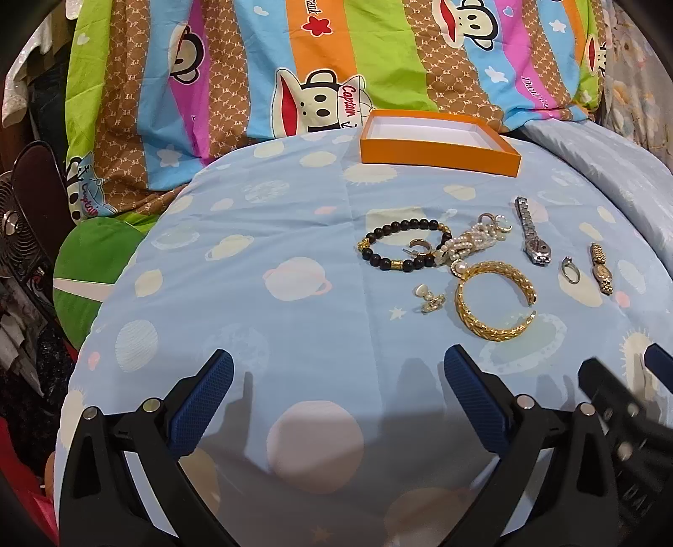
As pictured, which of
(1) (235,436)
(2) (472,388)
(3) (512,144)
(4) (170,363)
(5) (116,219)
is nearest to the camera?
(2) (472,388)

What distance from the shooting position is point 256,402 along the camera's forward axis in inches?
4.81

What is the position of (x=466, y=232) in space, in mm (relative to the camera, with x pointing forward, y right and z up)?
(184, 102, 31)

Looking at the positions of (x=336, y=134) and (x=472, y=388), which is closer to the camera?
(x=472, y=388)

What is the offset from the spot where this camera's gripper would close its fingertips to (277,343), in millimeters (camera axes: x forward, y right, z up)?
(16, -34, -6)

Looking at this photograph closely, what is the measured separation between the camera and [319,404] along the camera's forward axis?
0.119 metres

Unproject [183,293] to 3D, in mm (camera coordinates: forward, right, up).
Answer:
(184, -124, -16)

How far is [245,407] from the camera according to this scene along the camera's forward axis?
0.395 feet

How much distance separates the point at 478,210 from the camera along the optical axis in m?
0.210

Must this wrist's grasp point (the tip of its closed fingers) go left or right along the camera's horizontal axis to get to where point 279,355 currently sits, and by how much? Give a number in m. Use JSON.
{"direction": "left", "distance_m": 0.032}

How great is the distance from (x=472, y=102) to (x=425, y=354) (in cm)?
54.3

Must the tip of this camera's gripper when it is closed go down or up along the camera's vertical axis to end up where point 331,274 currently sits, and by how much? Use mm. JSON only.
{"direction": "up", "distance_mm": 34}

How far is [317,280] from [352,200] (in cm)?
10.1

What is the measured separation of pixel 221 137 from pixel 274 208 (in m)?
0.373

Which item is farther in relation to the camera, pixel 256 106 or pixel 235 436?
pixel 256 106

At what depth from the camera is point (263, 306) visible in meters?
0.166

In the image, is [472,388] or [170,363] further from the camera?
[170,363]

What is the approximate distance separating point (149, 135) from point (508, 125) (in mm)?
762

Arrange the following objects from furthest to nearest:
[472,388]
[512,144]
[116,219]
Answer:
[116,219], [512,144], [472,388]

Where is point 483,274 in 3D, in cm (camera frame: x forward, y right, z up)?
(16.0, 10.2, -0.1)

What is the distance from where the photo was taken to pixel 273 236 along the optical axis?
0.718 feet

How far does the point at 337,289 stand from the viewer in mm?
169

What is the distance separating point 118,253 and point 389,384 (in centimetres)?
49.4

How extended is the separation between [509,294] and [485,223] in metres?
0.078

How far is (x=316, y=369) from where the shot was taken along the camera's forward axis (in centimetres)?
13.3

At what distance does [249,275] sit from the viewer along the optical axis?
0.188 meters

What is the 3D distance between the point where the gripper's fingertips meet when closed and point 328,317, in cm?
2.6
